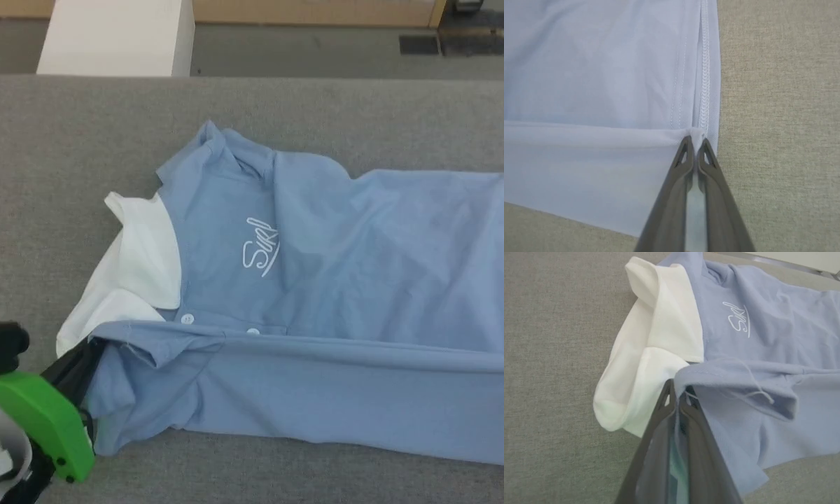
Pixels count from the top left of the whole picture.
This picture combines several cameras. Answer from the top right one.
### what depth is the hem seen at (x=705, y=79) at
0.146 m.

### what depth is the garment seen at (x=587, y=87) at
0.180 m.

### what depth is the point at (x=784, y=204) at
0.118 m.

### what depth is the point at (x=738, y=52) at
0.149 m.

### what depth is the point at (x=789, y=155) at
0.121 m.

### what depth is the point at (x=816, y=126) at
0.119 m.

